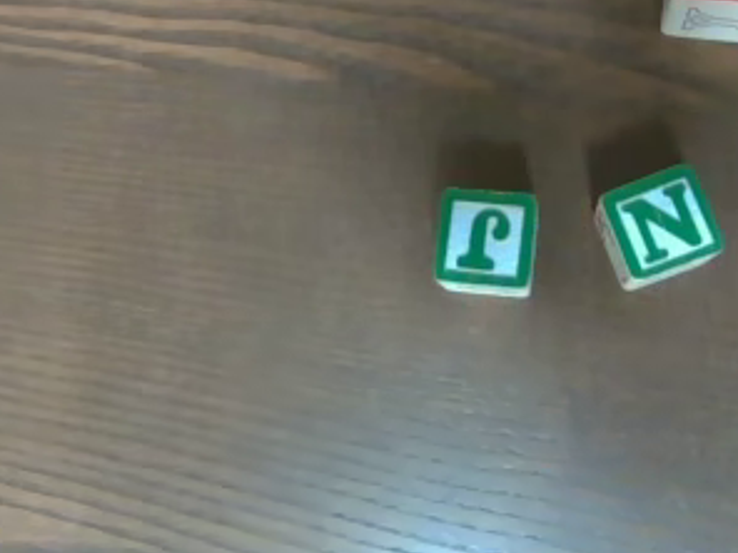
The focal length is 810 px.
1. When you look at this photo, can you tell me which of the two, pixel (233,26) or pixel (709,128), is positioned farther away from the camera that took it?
pixel (233,26)
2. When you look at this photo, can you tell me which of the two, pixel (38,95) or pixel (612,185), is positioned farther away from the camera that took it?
pixel (38,95)
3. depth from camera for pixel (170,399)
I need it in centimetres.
30.1 cm
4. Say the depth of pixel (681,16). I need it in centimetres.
26.2 cm
